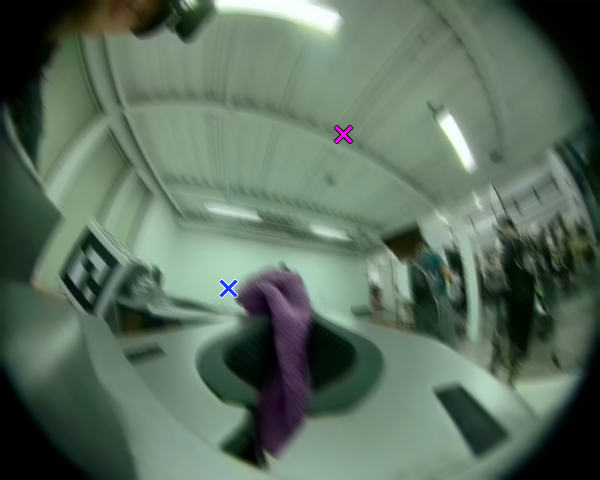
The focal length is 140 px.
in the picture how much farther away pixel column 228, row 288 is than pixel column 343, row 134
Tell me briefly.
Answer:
Estimated 1.71 metres.
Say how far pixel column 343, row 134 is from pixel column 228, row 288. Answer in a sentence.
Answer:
My estimate is 3.71 metres.
